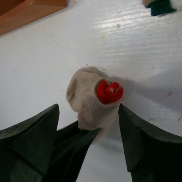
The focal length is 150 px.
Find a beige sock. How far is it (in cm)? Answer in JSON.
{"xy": [90, 102], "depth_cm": 16.3}
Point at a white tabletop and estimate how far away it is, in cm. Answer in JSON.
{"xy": [151, 57], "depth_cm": 14.6}
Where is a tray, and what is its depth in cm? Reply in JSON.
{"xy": [18, 15], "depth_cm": 18.2}
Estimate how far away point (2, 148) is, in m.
0.06
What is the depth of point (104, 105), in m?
0.16
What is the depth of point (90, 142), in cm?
18.4
